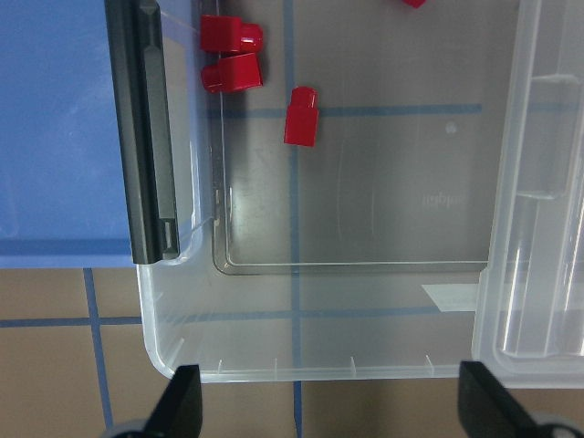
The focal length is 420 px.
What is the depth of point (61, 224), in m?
0.47
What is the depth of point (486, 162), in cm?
47.1
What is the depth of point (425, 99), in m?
0.45
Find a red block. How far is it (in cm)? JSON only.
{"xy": [303, 113], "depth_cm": 41.7}
